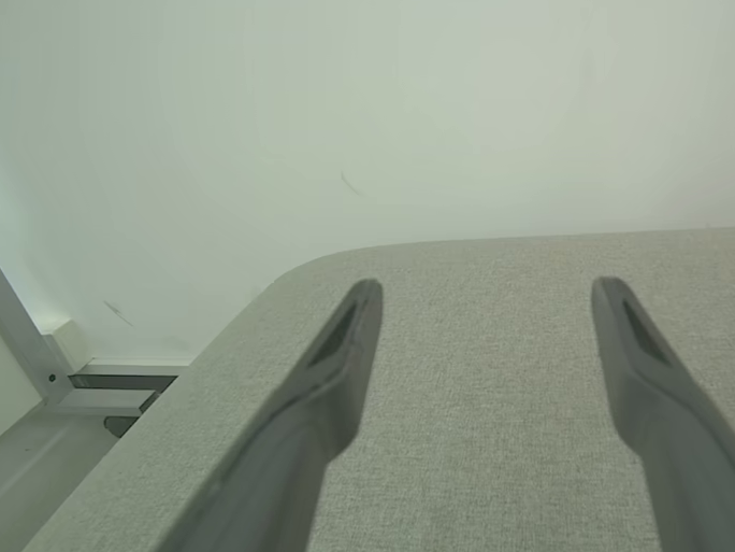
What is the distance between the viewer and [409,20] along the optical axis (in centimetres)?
61.9

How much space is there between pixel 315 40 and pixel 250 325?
1.239 feet

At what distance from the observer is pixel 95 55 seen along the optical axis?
0.787 m

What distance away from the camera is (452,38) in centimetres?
60.9

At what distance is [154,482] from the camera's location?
345 mm

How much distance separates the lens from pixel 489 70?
60.9 centimetres

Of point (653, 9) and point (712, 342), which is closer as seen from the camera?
point (712, 342)

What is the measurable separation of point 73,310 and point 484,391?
917mm

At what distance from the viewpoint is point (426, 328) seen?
15.60 inches

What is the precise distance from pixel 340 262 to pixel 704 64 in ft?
1.531

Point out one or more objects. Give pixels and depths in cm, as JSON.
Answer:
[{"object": "metal frame post", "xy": [2, 311], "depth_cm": 95.6}]

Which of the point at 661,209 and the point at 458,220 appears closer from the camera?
the point at 661,209

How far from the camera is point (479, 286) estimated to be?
1.424 feet

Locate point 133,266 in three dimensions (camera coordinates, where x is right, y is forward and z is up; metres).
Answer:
(-0.367, 0.932, 0.015)

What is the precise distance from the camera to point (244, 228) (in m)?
0.826

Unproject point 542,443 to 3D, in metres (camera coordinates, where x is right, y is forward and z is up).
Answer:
(0.094, 0.268, -0.091)

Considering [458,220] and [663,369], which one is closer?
[663,369]

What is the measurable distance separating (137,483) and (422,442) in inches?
7.14
